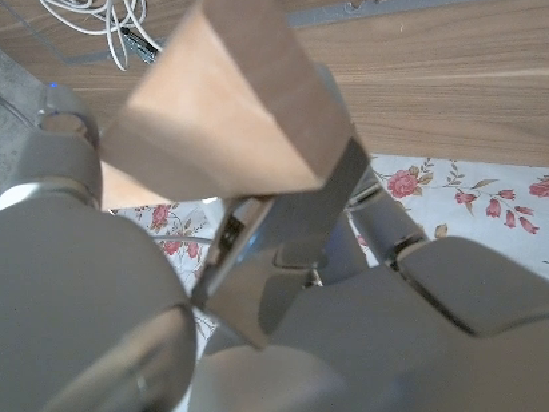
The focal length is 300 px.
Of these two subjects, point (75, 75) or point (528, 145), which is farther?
point (75, 75)

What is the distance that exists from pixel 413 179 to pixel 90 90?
77.4cm

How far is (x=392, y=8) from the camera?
0.33m

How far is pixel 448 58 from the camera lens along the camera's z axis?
1.161 feet

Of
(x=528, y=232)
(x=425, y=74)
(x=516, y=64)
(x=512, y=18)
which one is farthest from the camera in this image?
(x=528, y=232)

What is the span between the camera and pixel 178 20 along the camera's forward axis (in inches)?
17.24

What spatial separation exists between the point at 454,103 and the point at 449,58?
7.1cm

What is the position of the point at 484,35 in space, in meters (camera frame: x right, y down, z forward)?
(0.213, -0.160, 0.319)

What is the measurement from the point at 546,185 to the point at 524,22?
9.49 inches

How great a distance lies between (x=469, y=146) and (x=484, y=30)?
7.38 inches

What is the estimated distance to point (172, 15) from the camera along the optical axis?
1.424 ft

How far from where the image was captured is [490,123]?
41.3cm

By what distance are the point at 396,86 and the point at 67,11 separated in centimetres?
55.4

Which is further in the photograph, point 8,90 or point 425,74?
point 8,90

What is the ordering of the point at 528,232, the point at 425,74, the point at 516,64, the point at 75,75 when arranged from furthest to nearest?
the point at 75,75 → the point at 528,232 → the point at 425,74 → the point at 516,64

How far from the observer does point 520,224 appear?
0.43m

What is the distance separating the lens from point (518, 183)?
451 millimetres

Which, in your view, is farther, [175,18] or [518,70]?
[175,18]

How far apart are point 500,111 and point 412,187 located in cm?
15.2

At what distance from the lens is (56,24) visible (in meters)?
0.55

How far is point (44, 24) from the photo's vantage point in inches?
22.01

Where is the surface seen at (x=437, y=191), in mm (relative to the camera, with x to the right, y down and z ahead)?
(258, -20, 488)

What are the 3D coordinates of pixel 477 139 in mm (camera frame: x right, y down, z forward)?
(290, -87, 445)
